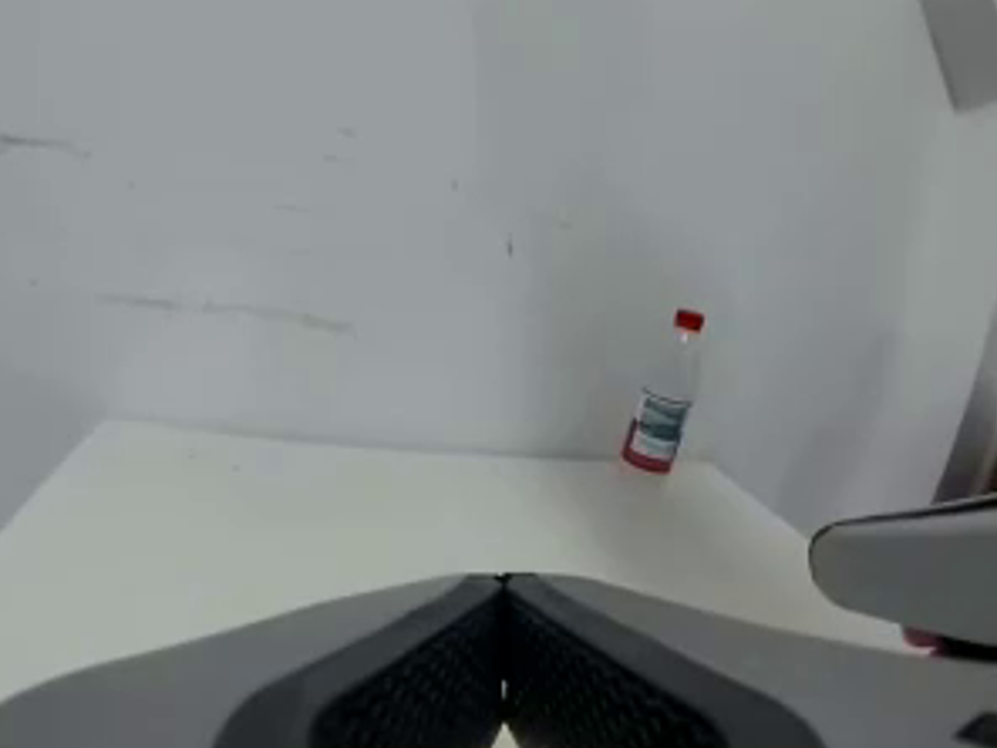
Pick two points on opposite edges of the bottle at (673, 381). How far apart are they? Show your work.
True span ≈ 19.5 cm
Opposite edges: (644, 469), (696, 313)
Span in the image = √((696 - 644)² + (469 - 313)²) = 164 px
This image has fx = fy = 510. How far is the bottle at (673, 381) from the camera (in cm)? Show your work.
Distance from the camera = focal length · true span / span in the image = 510 · 19.5 / 164 = 60.6 cm
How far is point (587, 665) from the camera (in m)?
0.073
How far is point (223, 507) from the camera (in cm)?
41.2
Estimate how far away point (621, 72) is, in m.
0.583
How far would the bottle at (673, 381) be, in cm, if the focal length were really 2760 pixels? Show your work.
Distance from the camera = focal length · true span / span in the image = 2760 · 19.5 / 164 = 328.2 cm
